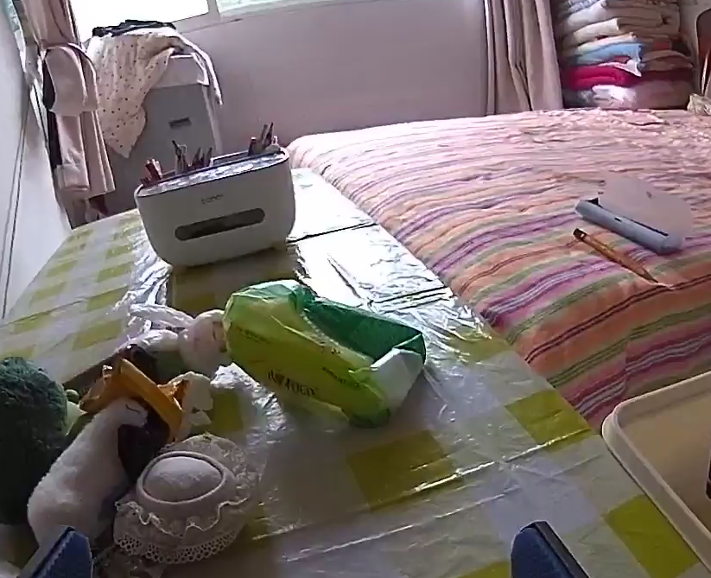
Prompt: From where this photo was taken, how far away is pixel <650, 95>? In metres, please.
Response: About 2.24 m.

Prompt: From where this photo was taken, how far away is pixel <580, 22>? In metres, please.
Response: About 2.46 m.

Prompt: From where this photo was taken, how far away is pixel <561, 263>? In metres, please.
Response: About 0.54 m.

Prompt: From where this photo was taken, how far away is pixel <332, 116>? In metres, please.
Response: About 2.83 m.

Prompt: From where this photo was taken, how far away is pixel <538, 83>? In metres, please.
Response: About 2.73 m.

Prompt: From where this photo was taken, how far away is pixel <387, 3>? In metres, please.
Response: About 2.70 m.

